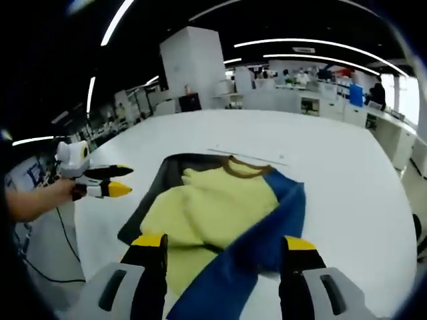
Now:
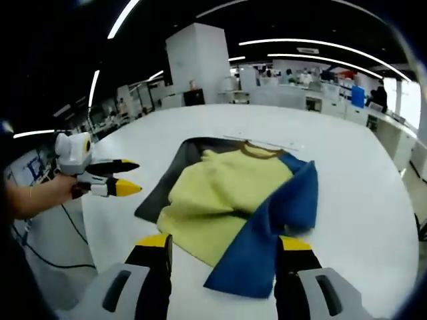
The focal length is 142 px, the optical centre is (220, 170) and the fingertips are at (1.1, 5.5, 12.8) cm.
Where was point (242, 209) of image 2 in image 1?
[213, 243]
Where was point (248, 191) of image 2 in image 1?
[222, 222]
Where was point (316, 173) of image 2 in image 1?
[304, 199]
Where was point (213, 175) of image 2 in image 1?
[186, 203]
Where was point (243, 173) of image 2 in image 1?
[222, 197]
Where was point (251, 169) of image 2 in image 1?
[231, 192]
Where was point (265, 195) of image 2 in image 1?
[241, 229]
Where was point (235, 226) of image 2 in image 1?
[204, 259]
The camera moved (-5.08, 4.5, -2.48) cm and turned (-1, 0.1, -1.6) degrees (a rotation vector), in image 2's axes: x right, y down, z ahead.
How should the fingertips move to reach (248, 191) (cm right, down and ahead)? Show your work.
In image 1: (222, 222)
Lens distortion: small
Corrected for the turn = (222, 222) rotated by (1, -0.1, 1.6) degrees = (220, 219)
Parallax in x = 220 - 248 = -28 px
Pixels from centre = 220 - 220 = 0 px
Depth = (focal length × move right - pixels from centre × move ahead) / parallax = (142 × (-5.08) - 0 × (-2.48)) / (-28) = (-721.36 - 0) / (-28) = -721.36 / (-28) = 25.8 cm
Right of the camera = (x - centre x) × depth / focal length = (248 - 220) × 25.8 / 142 = 5.1 cm
Down from the camera = (y - centre y) × depth / focal length = (191 - 170) × 25.8 / 142 = 3.8 cm
Offset = (right, down, depth) - fingertips = (5.1, 3.8, 25.8) - (1.1, 5.5, 12.8) = (4.0, -1.7, 13.0) cm
Would closing now pinch that exact spot? no
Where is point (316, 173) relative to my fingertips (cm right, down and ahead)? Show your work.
In image 1: (304, 199)
Lens distortion: too large to triangulate
Depth ≈ 24.8 cm
Right of the camera ≈ 20.0 cm
Down from the camera ≈ 0.5 cm
Offset = (right, down, depth) - fingertips = (20.0, 0.5, 24.8) - (1.1, 5.5, 12.8) = (18.9, -5.0, 12.0) cm
Would closing now pinch that exact spot? no
